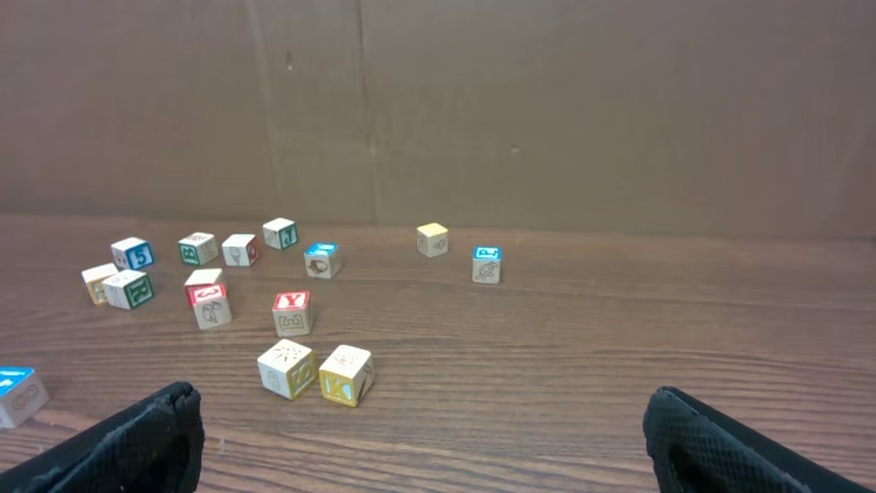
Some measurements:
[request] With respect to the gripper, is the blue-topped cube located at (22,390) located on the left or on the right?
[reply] For the blue-topped cube located at (22,390), it's left.
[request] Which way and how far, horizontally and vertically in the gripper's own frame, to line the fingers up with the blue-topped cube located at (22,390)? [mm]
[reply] Move the gripper 306 millimetres left and 163 millimetres down.
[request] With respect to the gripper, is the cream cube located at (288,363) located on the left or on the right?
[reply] For the cream cube located at (288,363), it's left.
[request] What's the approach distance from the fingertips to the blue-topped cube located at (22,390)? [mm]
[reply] That'd be 178 millimetres.
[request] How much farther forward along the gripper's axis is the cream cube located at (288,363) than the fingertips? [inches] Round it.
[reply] Still 8 inches.
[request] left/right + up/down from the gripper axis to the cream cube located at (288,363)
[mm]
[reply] The in-plane displacement from the gripper axis to the cream cube located at (288,363) amounts to 111 millimetres left and 149 millimetres down.
